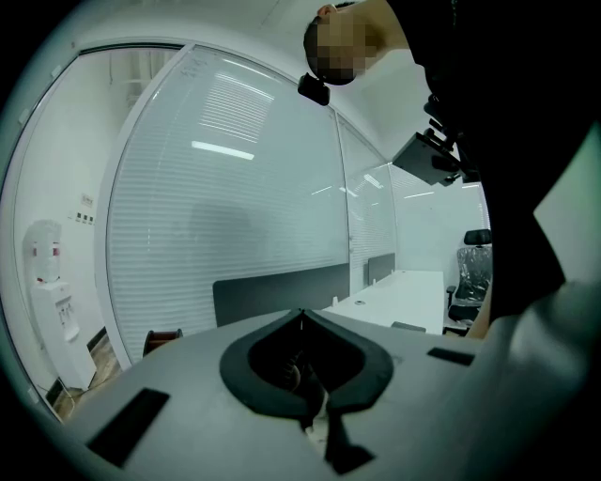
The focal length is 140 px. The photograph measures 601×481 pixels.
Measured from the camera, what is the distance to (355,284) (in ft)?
3.210

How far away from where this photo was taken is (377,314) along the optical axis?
24.88 inches

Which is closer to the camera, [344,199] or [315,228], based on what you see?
[315,228]

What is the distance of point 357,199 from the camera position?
3.530 feet

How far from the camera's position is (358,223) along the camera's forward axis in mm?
1054

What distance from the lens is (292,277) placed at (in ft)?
2.050

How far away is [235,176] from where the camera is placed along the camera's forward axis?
519 mm

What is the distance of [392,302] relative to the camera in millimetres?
734

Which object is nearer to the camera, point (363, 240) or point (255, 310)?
point (255, 310)

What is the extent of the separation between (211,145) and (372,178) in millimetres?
1430

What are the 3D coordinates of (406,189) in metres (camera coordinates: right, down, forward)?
(1.428, -0.711, 1.600)

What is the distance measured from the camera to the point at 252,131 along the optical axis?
0.562 metres

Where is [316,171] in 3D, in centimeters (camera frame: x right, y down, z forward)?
(9.7, -43.0, 81.2)

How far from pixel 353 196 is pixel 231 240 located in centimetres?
93.0

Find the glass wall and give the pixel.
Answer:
(225, 188)

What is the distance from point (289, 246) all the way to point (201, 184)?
0.454m

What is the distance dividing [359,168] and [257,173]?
0.996m

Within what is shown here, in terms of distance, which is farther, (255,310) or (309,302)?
(309,302)
